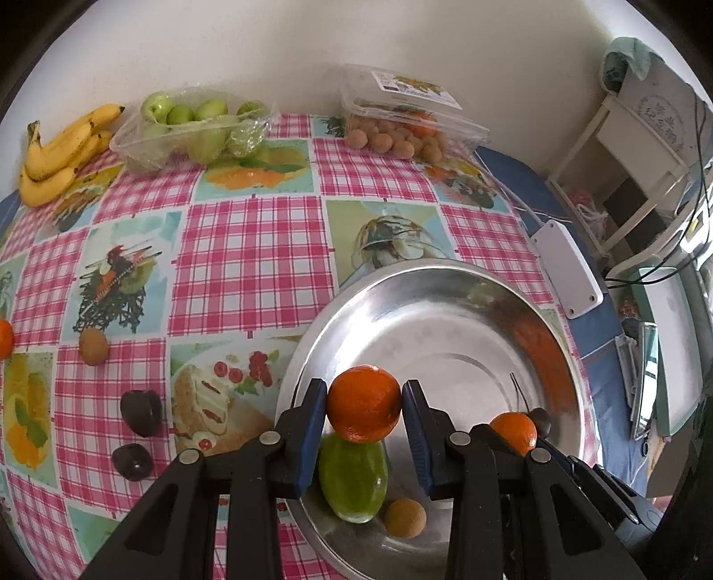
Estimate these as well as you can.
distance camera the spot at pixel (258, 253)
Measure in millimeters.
Around 190 mm.
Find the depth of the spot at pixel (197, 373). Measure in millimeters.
That's 145 mm.
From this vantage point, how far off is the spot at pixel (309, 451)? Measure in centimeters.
Around 7.9 cm.
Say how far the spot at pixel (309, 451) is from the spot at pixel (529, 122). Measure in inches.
Roughly 22.6 in in a straight line.
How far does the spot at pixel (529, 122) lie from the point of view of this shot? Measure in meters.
Estimated at 0.339 m.
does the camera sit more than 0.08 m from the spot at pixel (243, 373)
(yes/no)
Yes
